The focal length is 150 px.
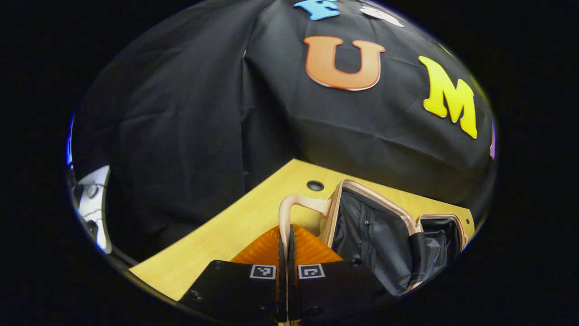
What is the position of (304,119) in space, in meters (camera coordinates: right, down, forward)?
(0.053, -0.176, 0.469)

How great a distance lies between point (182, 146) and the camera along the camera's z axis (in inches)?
14.98

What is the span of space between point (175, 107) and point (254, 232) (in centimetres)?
46.8

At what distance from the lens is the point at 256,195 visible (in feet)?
1.020

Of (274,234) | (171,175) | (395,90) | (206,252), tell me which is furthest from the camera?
(171,175)

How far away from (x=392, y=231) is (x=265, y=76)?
63.2 cm

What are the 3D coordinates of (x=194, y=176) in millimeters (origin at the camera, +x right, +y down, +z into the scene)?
(-339, 48, 435)

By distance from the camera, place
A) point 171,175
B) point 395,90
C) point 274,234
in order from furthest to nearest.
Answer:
point 171,175, point 395,90, point 274,234

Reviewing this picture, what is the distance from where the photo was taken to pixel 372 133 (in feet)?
1.296

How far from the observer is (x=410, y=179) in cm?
37.9

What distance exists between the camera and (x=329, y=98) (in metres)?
0.409

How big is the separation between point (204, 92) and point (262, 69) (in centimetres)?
23.3

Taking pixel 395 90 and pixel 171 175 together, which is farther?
pixel 171 175

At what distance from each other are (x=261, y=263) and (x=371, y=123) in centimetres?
47.5

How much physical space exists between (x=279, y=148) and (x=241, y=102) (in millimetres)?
250

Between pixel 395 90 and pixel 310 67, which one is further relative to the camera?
pixel 310 67

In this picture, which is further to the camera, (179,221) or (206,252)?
(179,221)

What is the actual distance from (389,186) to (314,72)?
1.743ft

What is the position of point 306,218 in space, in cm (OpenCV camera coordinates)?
(3.6, 12.1, 26.7)

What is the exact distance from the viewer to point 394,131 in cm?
35.9

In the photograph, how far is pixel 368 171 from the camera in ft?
1.465

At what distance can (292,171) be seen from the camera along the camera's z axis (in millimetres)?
438

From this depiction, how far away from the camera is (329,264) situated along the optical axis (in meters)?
0.060
